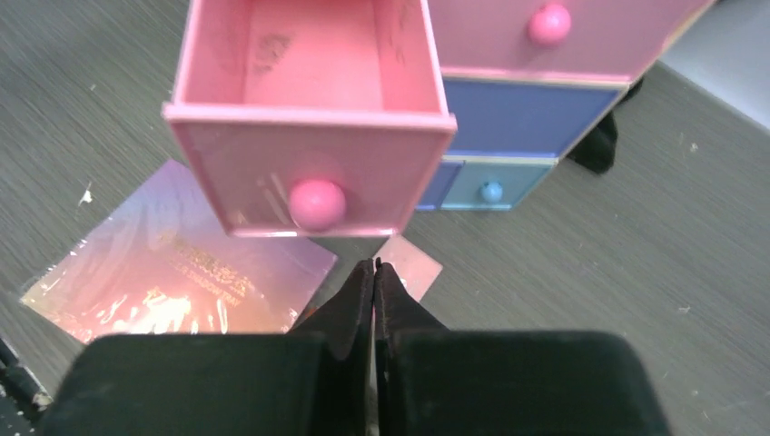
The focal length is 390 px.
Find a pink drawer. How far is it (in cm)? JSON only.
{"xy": [313, 126], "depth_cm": 10.2}
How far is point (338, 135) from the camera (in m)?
0.10
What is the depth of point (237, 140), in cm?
10.4
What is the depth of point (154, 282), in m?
0.29
